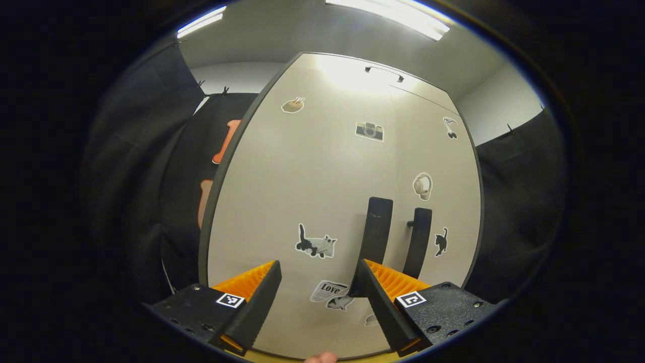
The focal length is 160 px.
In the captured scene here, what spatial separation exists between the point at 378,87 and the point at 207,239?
1.560 ft

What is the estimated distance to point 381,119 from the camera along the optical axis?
264 mm

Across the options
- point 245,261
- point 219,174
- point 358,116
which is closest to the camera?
point 245,261

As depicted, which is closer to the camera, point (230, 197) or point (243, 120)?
point (230, 197)

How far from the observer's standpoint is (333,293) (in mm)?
172

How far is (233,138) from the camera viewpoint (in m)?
0.229

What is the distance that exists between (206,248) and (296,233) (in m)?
0.142

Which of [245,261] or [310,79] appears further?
[310,79]

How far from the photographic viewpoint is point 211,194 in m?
0.200

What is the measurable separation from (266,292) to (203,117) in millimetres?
1003

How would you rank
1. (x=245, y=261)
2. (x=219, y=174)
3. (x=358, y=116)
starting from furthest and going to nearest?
(x=358, y=116)
(x=219, y=174)
(x=245, y=261)

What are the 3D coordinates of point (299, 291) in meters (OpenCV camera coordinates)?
(-0.029, 0.162, 0.170)

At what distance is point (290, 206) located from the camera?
0.206m

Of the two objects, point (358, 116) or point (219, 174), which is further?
point (358, 116)

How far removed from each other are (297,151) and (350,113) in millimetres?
131

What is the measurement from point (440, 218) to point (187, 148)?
1006mm

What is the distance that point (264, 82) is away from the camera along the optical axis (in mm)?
869

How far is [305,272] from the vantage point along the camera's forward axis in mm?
179

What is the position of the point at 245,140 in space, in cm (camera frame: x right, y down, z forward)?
(-12.2, -7.8, 22.9)

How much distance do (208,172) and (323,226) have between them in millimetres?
716

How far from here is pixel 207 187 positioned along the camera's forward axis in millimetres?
629

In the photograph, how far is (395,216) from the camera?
0.688ft

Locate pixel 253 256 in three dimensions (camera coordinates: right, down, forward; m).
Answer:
(-0.090, 0.108, 0.180)
